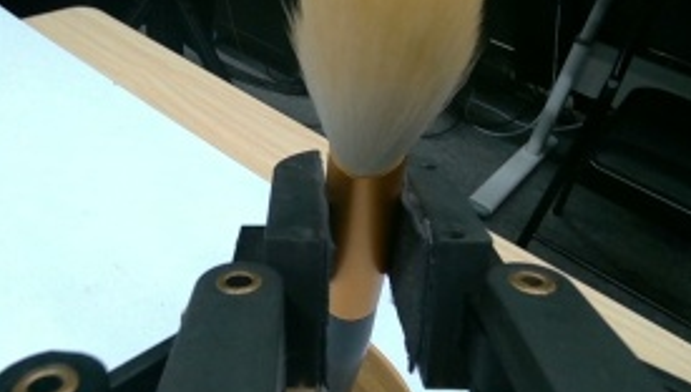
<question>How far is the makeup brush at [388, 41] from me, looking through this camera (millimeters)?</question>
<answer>Approximately 69 mm.</answer>
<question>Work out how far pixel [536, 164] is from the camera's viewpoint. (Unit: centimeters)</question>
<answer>Maybe 164.9 cm.</answer>
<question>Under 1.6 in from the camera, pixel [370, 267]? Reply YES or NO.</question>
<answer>NO</answer>
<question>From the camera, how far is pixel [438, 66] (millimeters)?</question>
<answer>73 mm from the camera.</answer>
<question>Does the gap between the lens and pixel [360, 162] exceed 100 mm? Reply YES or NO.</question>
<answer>NO</answer>
